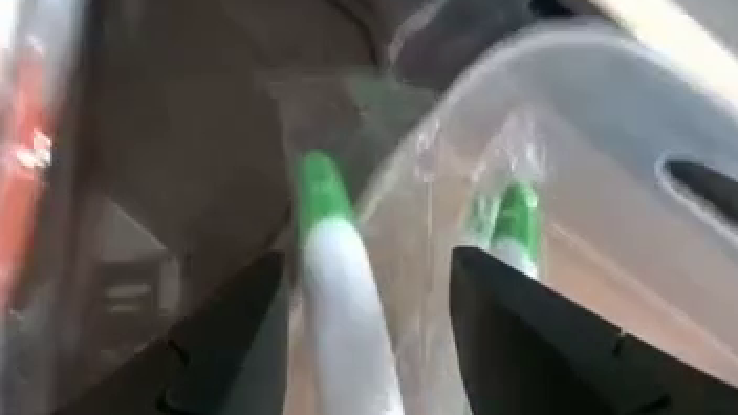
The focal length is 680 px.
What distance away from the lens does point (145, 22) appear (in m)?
0.17

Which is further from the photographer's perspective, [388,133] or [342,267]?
[388,133]

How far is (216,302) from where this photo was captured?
8.3 centimetres

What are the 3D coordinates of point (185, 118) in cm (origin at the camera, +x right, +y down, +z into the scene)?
(-4.7, -2.3, 16.8)

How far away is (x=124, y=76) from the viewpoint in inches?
6.52

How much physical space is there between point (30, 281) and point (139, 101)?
5.1cm

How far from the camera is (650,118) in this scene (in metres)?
0.17

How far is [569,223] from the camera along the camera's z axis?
0.590 ft

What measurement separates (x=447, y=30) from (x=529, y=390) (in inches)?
4.51

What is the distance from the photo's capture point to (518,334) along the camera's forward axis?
0.262ft

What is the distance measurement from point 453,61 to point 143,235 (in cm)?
9.0

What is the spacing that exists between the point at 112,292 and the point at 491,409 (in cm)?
10.8

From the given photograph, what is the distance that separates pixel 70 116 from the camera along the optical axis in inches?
6.43

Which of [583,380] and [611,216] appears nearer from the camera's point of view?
[583,380]

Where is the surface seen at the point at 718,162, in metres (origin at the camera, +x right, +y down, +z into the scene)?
(0.085, -0.011, 0.174)

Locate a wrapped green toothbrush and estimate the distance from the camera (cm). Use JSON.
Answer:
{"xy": [342, 302], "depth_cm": 10.4}

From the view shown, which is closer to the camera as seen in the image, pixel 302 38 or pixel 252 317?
pixel 252 317

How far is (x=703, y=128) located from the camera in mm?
170
